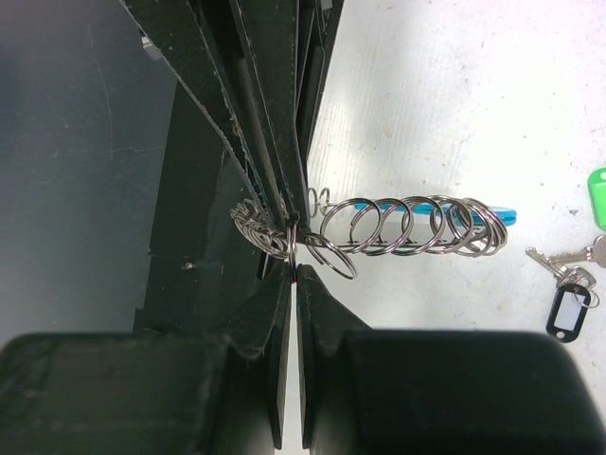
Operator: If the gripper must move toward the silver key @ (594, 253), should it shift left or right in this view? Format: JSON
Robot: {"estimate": "right"}
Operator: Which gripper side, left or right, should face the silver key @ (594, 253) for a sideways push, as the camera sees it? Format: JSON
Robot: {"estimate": "right"}
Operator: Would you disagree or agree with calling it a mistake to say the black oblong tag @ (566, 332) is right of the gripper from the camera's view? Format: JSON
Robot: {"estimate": "disagree"}
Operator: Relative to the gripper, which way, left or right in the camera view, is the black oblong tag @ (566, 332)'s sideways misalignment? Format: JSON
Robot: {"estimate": "right"}
